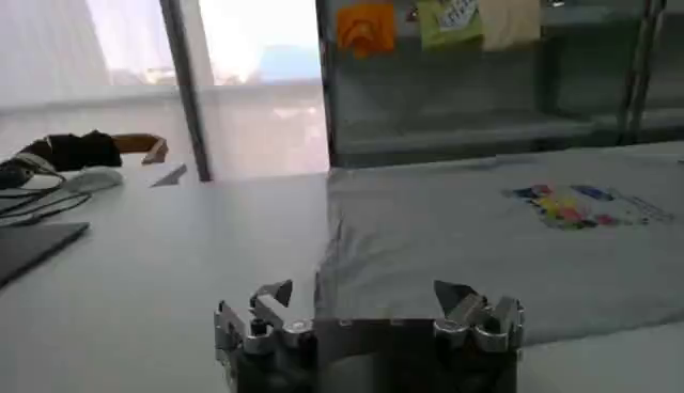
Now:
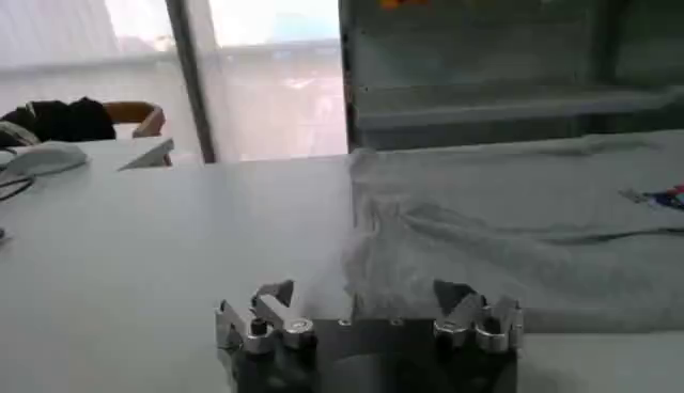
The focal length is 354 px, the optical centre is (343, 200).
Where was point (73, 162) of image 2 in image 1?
[114, 182]
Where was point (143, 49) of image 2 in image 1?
[148, 88]
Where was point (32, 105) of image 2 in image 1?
[49, 138]
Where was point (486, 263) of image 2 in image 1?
[404, 229]
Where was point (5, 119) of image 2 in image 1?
[26, 150]
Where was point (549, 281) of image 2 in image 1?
[437, 236]
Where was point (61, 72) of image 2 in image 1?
[72, 108]
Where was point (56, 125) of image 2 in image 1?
[70, 155]
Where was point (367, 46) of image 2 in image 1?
[346, 86]
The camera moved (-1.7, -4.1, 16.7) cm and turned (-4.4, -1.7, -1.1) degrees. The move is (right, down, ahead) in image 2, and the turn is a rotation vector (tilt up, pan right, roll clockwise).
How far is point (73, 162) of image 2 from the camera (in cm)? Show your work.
In image 1: (114, 182)
Lens distortion: small
Without the rotation = (114, 182) rotated by (4.4, 1.7, 1.1) degrees = (128, 151)
Shift in x = 128 - 73 = 55 px
Pixels from centre = 128 - 343 = -215 px
Depth = (focal length * move right - pixels from centre * move ahead) / shift = (354 * (-1.7) - (-215) * 16.7) / 55 = (-601.8 - (-3590.5)) / 55 = 2988.7 / 55 = 54.3 cm
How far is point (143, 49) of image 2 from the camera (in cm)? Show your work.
In image 1: (148, 88)
Lens distortion: small
Without the rotation = (148, 88) rotated by (4.4, 1.7, 1.1) degrees = (159, 56)
Shift in x = 159 - 143 = 16 px
Pixels from centre = 159 - 343 = -184 px
Depth = (focal length * move right - pixels from centre * move ahead) / shift = (354 * (-1.7) - (-184) * 16.7) / 16 = (-601.8 - (-3072.8)) / 16 = 2471 / 16 = 154.4 cm
